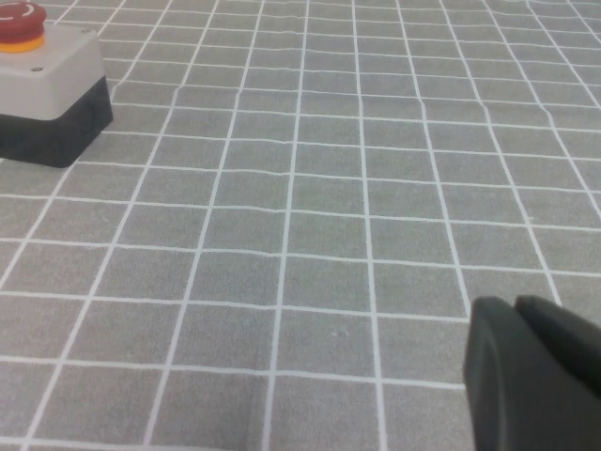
- From where the camera stands, is pixel column 88, row 392 or pixel column 294, row 128 closer?
- pixel column 88, row 392
- From where the camera stands, is pixel column 294, row 333 or pixel column 185, row 427 closer?
- pixel column 185, row 427
- From where the camera stands, is pixel column 95, row 199 or pixel column 599, row 90 closer?
- pixel column 95, row 199
- Tell me the distance from the camera to pixel column 131, row 369.
- 10.1 inches
- Straight-line distance, pixel column 131, row 369 to pixel column 95, row 199?
- 5.2 inches
